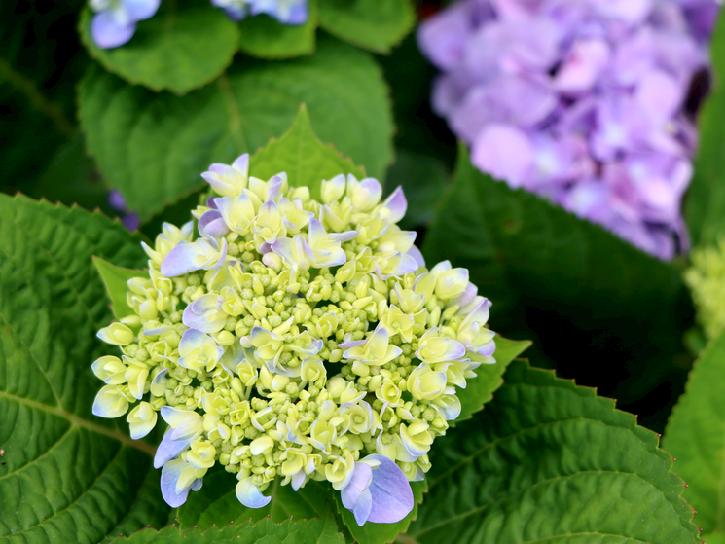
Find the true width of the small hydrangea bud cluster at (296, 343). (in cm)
about 9.3 cm
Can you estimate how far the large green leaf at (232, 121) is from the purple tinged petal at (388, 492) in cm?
about 18.8 cm
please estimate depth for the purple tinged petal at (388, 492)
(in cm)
about 20.8 cm
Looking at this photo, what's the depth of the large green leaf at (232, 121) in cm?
about 34.6 cm
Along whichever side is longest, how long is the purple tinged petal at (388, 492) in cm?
about 1.5 cm
